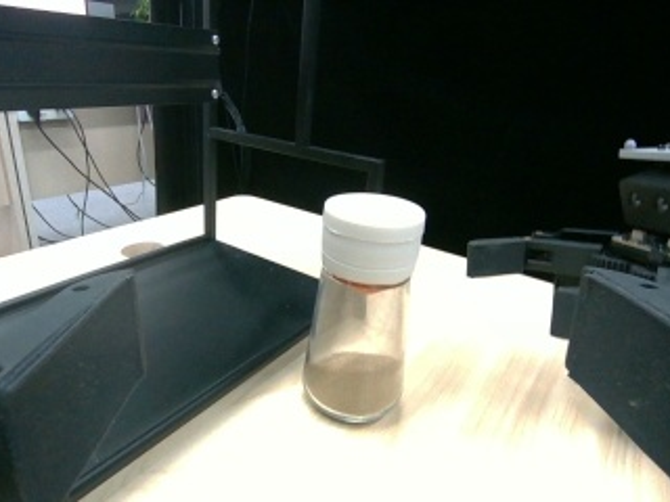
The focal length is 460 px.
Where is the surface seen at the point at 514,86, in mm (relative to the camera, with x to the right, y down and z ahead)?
(395, -364, 1019)

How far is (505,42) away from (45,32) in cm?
95.3

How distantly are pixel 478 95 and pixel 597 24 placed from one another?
25.6 centimetres

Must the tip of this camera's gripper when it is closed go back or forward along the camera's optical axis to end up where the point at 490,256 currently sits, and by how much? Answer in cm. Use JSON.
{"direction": "forward", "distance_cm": 18.5}

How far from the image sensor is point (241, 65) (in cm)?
130.9

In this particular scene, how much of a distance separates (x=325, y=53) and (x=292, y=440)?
1.133 meters

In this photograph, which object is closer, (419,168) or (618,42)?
(618,42)

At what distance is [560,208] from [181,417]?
0.997 metres

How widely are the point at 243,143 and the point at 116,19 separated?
14.6cm

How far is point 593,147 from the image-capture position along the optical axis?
3.201 feet

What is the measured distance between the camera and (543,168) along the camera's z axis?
1036 mm

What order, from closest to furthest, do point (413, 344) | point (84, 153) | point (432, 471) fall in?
1. point (432, 471)
2. point (413, 344)
3. point (84, 153)

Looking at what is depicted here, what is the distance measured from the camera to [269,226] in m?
0.600

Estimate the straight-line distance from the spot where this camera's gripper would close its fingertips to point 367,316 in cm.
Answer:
15.3

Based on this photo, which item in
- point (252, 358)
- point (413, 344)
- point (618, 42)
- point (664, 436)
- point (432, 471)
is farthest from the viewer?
point (618, 42)

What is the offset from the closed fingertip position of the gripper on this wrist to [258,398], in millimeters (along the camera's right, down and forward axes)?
(-58, 94, 198)

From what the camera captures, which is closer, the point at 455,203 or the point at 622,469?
the point at 622,469

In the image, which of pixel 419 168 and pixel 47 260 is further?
pixel 419 168

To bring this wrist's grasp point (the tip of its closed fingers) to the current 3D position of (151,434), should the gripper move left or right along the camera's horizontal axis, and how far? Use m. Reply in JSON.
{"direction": "left", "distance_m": 0.111}

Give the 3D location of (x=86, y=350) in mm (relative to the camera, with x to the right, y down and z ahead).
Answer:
(-40, 16, 72)

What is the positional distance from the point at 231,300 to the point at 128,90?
194 millimetres

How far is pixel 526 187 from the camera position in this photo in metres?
1.063

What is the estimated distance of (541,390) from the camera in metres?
0.347

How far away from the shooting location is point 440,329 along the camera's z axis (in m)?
0.414

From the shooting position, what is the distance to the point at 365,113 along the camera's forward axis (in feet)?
3.974

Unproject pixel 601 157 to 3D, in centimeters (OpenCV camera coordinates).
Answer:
(56.0, -19.6, 97.4)

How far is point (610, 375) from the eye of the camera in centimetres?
8.7
